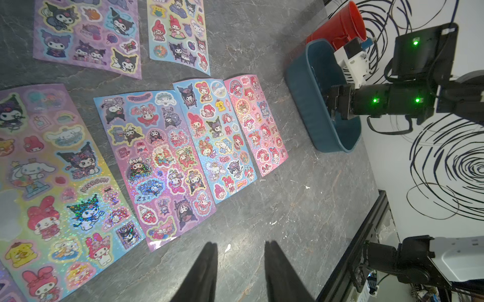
Aim at the pink sticker sheet seen at [247, 99] image vertical direction - up
gripper lateral delta to the dark teal storage box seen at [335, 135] - right 202 millimeters
the pink sticker sheet seen at [247, 99] z-depth - 303 millimeters
the pink sticker sheet seen at [247, 99] L-R distance from jaws - right 14 millimeters
